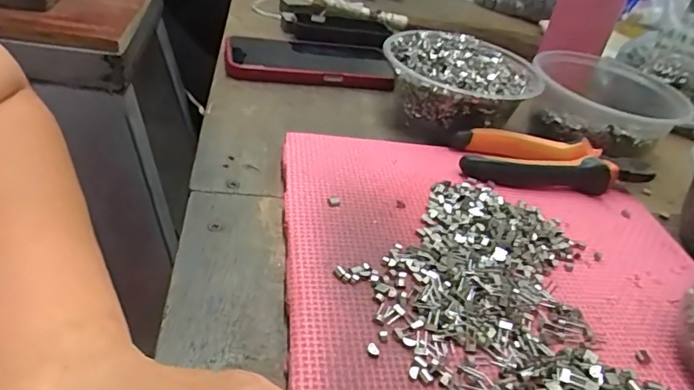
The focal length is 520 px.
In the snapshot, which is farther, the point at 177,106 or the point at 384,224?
the point at 177,106

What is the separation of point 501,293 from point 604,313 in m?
0.065

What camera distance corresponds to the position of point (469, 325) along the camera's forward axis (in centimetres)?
26.3

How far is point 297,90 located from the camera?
1.579 ft

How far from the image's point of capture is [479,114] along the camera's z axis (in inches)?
16.60

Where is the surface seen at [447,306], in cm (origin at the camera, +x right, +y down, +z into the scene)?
(5.2, 5.7, 27.0)

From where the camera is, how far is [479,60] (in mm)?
434

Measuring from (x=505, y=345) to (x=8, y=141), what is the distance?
0.265 meters

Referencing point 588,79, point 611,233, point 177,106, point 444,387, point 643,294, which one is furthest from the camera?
point 177,106

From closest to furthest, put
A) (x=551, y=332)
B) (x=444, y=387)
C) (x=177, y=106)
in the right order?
(x=444, y=387) → (x=551, y=332) → (x=177, y=106)

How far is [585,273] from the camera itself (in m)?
0.323

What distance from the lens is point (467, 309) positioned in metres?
0.271

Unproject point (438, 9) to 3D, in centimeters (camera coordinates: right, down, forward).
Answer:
(14.9, -30.3, 85.7)

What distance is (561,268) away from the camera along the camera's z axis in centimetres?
31.9

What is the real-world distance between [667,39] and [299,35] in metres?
0.380

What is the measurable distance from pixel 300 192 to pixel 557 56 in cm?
32.2

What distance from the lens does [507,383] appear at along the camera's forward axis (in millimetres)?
240

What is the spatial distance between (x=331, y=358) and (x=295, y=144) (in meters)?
0.182

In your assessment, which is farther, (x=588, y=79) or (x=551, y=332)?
(x=588, y=79)

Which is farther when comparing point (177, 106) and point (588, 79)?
point (177, 106)

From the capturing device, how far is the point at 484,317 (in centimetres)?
26.8

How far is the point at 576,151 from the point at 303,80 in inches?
9.75

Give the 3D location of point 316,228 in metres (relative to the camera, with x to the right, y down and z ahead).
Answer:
(-0.018, 0.020, 0.309)
